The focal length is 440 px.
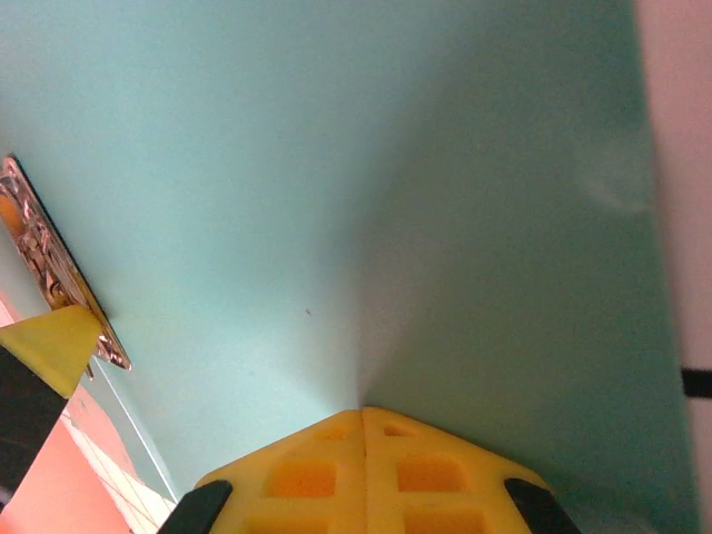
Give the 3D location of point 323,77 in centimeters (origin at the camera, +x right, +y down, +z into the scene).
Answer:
(-0.5, -2.7, 6.2)

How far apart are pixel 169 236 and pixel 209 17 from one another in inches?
2.35

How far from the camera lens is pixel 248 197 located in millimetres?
85

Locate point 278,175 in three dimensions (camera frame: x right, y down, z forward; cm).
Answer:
(-1.3, -1.7, 7.7)

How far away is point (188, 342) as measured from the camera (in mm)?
139

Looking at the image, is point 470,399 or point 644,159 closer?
point 644,159

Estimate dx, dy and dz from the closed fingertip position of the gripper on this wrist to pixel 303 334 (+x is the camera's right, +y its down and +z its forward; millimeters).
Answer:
(-13, -21, 1)

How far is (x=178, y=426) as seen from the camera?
7.57 inches

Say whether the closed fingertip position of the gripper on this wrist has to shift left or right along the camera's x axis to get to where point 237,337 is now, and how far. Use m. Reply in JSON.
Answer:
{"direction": "left", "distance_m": 0.033}

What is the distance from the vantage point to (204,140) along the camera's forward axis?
8.6 cm

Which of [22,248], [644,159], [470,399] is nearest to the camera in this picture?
[644,159]

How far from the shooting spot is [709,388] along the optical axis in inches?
1.86

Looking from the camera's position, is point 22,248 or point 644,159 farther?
point 22,248

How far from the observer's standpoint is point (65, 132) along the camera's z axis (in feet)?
0.423

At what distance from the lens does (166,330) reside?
147mm

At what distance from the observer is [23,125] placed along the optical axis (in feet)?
0.487

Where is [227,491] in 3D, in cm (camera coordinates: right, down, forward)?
(-1.8, 3.1, 6.1)

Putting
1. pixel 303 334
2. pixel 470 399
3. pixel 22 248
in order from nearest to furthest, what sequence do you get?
pixel 470 399
pixel 303 334
pixel 22 248

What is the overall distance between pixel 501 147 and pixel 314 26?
0.100 ft

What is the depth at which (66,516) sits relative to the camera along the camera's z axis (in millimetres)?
554

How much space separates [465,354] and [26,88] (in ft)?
0.498

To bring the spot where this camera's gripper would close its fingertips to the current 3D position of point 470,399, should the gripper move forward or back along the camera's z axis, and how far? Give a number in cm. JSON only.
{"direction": "back", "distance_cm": 2.2}

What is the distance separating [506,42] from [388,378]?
58mm

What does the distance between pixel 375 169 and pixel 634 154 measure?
0.032 metres

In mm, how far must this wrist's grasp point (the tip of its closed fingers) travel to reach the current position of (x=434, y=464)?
25

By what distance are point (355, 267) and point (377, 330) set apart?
0.49 inches

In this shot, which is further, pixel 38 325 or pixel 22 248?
pixel 22 248
